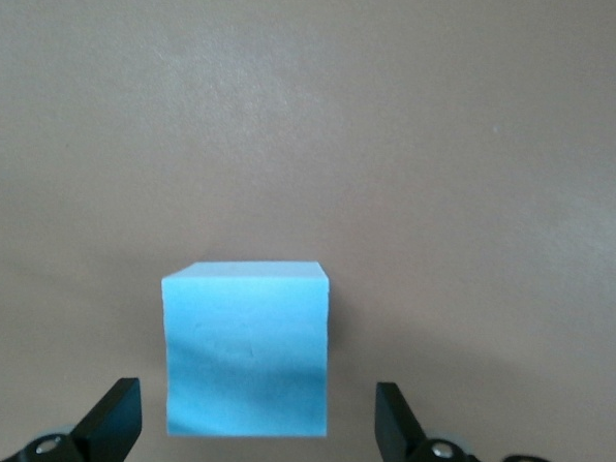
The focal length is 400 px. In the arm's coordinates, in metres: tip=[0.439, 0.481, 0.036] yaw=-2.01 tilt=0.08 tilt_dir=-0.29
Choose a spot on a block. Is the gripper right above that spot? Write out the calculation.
Block: pixel (245, 347)
Going straight down, the gripper lands at: (261, 389)
Error right in the picture ≈ -0.005 m
Error up in the picture ≈ 0.022 m
Picture right, in the arm's axes = (cos(yaw), sin(yaw)) = (cos(-2.01), sin(-2.01)) = (-0.425, -0.905)
Picture up, in the arm's axes = (-sin(yaw), cos(yaw)) = (0.905, -0.425)
Move = error right · picture right + error up · picture up = -0.005 · (-0.425, -0.905) + 0.022 · (0.905, -0.425) = (0.022, -0.005) m
Goal = tip + move = (0.439, 0.481) + (0.022, -0.005) = (0.461, 0.476) m
Length of the move = √(0.022² + (-0.005)²) = 0.023 m
Lined up (within 0.02 m)? 0.023 ≥ 0.02, so no
